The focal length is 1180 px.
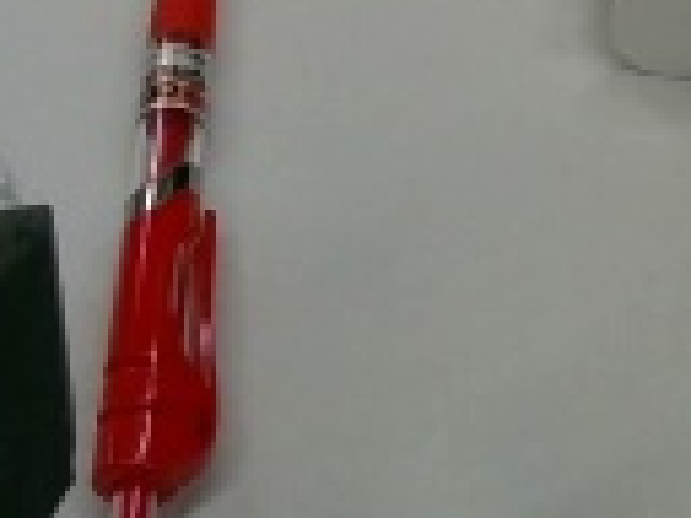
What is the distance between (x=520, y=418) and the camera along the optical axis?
0.570ft

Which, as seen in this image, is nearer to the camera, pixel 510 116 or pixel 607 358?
pixel 607 358

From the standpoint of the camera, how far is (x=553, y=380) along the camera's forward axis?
17.9cm

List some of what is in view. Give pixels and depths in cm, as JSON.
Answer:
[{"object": "red pen", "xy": [170, 213], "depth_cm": 18.4}]

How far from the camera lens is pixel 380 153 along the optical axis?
0.679 ft

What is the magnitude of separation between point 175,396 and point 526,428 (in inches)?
2.00

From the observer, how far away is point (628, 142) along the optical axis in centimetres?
21.2

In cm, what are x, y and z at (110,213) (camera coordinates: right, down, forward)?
(-3.7, -0.8, 19.4)

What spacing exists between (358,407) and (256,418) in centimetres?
1.5

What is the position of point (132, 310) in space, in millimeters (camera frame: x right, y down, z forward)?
(-30, 7, 172)

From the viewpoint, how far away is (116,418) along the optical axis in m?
0.162

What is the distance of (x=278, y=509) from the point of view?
0.535 ft

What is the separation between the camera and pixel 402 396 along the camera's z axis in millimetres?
176

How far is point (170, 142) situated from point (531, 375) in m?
0.069

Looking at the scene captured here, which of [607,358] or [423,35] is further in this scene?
[423,35]

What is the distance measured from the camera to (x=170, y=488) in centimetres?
16.0

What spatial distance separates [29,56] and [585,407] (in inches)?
4.63
